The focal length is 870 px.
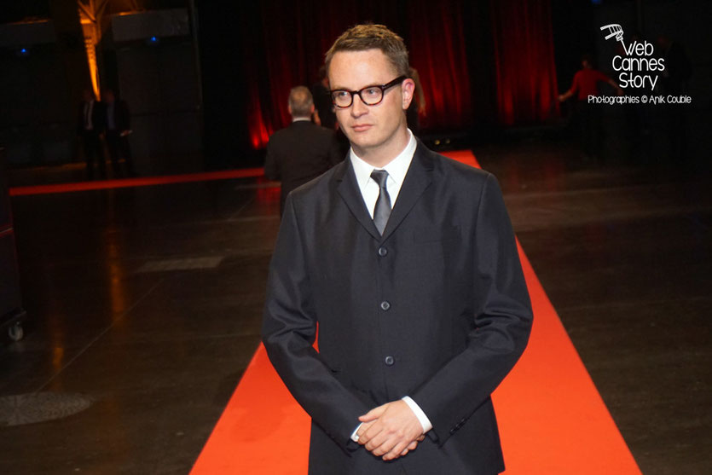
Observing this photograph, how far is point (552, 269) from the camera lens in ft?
20.4

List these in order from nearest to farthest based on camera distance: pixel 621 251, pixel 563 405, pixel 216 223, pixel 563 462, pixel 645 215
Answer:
pixel 563 462 < pixel 563 405 < pixel 621 251 < pixel 645 215 < pixel 216 223

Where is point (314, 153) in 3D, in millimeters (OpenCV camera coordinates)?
(-268, -542, 5617)

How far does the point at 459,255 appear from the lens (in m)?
1.67

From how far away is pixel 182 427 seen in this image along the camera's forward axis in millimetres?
3885

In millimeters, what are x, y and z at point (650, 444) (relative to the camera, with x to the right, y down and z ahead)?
(1114, 784, 3312)

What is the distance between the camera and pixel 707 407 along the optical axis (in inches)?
144

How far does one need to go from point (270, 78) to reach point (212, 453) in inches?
587

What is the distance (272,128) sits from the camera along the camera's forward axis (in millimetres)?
17984

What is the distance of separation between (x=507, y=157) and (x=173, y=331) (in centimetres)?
974

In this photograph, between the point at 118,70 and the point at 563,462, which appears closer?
the point at 563,462

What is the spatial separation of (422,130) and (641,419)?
14781 mm

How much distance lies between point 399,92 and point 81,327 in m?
4.56

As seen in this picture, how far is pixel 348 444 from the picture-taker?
1.62 metres

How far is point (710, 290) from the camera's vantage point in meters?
5.38

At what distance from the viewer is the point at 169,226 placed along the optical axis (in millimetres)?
9633

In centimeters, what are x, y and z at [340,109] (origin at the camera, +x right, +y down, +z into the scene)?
(-3, -25, 169)

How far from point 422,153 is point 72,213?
10.3m

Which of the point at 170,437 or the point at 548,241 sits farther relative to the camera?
the point at 548,241

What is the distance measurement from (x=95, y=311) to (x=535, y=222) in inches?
160

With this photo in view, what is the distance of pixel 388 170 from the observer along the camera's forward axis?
1.72m

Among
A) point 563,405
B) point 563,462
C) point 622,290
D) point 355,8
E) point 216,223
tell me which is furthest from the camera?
point 355,8

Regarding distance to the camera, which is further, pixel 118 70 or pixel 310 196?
pixel 118 70
